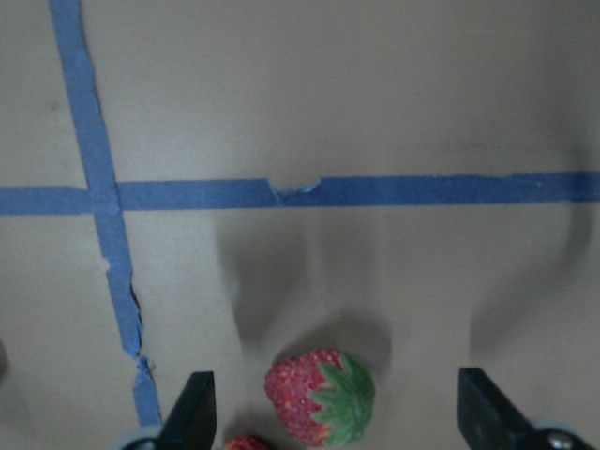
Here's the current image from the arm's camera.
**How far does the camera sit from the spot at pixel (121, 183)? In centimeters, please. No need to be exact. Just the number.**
14

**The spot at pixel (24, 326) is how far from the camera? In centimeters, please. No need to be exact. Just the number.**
16

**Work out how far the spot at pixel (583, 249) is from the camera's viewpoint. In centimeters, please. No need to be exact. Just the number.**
14

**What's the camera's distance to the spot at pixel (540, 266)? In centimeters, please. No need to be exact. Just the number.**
14

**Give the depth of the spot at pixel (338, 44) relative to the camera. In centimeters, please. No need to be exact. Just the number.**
12

